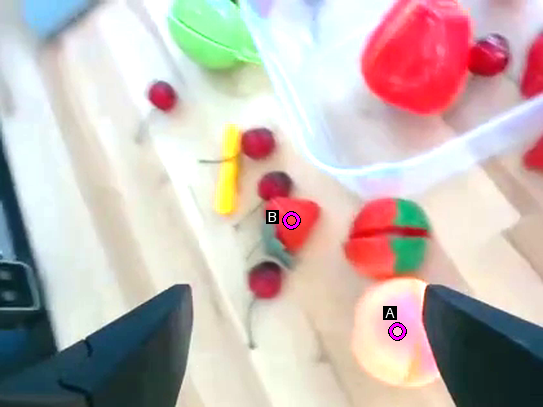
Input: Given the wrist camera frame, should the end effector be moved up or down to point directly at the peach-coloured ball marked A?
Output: Down, in the image.
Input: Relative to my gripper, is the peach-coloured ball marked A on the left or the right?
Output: I'm going with right.
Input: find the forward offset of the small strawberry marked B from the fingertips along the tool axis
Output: 0.140 metres from the fingertips.
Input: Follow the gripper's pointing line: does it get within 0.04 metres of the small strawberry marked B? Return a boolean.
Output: True
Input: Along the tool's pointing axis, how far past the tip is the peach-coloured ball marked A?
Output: 0.072 metres.
